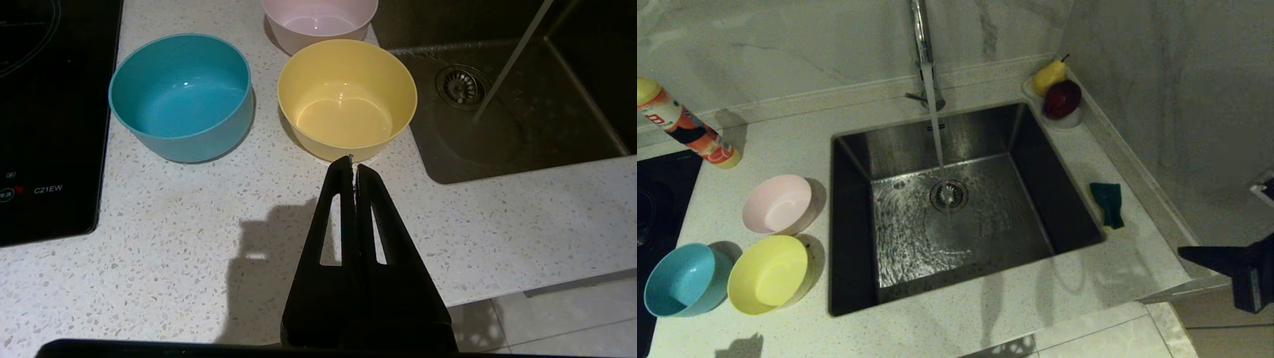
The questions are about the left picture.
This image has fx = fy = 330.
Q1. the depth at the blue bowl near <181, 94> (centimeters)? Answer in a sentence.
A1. The distance from the camera to the blue bowl near <181, 94> is 32.9 cm.

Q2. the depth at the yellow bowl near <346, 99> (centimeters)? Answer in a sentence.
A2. The distance from the camera to the yellow bowl near <346, 99> is 34.0 cm.

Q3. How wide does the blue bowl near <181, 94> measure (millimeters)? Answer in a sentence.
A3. The physical width of the blue bowl near <181, 94> comes out to 115 mm.

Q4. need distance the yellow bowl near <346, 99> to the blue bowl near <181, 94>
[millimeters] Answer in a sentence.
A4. Measured in 3D, the distance from the yellow bowl near <346, 99> to the blue bowl near <181, 94> is 168 mm.

